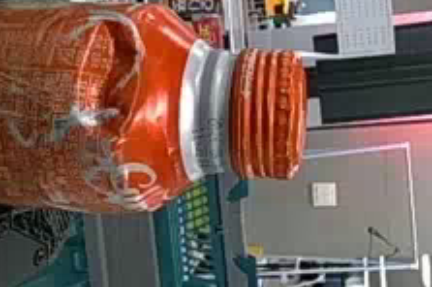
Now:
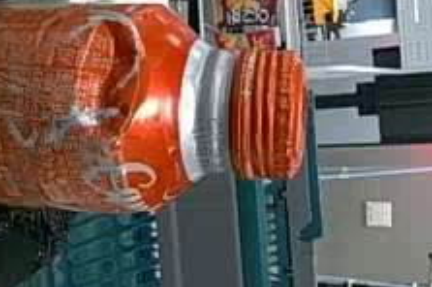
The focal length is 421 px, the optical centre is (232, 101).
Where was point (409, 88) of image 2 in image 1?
[346, 72]
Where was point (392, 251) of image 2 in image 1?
[337, 228]
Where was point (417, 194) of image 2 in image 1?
[359, 174]
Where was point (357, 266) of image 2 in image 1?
[305, 244]
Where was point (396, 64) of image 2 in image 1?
[334, 50]
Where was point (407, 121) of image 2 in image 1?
[346, 103]
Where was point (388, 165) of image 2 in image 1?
[331, 147]
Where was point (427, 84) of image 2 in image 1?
[361, 68]
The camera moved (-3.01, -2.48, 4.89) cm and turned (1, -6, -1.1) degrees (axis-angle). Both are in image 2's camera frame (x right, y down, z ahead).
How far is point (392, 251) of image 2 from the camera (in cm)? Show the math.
Match in image 1: (337, 228)
Lens distortion: small
With the camera's turn undone = (337, 228) rotated by (-1, 6, 1.1) degrees = (383, 243)
Disparity in x = 383 - 392 = -9 px, too small to triangulate
Depth by eye ≈ 213.5 cm
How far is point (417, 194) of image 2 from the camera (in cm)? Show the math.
Match in image 1: (359, 174)
Lens distortion: small
With the camera's turn undone = (359, 174) rotated by (-1, 6, 1.1) degrees = (408, 188)
Disparity in x = 408 - 417 = -9 px, too small to triangulate
Depth by eye ≈ 209.8 cm
